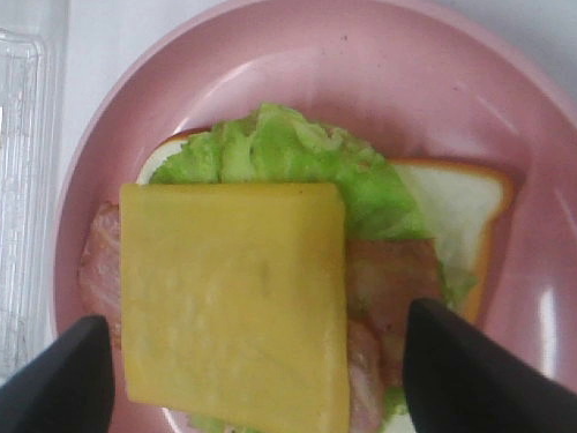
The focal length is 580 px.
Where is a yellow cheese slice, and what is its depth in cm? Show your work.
Position in the image: (235, 318)
Endpoints: (234, 185), (234, 423)
Span in pixels = 423 − 185 = 238 px
True span ≈ 7.6 cm
Depth = focal length × true span ÷ span in pixels = 580 × 7.6 ÷ 238 = 18.5 cm
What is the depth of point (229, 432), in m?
0.204
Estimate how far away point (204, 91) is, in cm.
21.6
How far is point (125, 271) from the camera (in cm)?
20.4
